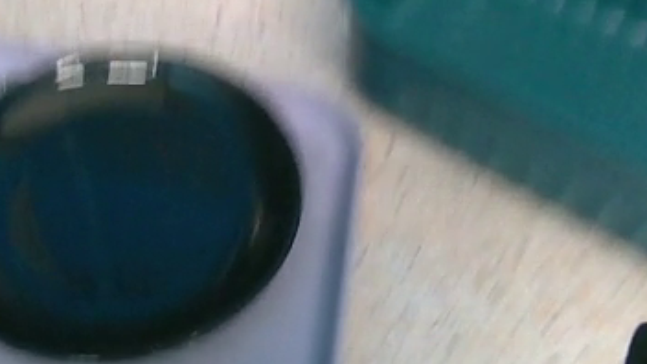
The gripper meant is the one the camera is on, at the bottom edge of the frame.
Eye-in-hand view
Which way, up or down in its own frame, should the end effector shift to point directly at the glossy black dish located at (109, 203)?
Down.
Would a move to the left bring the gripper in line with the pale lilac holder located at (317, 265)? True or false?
False.
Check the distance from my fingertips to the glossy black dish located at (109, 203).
Approximately 21.0 centimeters.
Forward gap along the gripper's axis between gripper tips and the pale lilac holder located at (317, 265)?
Approximately 15.7 centimeters.
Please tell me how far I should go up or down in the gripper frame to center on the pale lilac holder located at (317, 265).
Down by 11.6 centimeters.
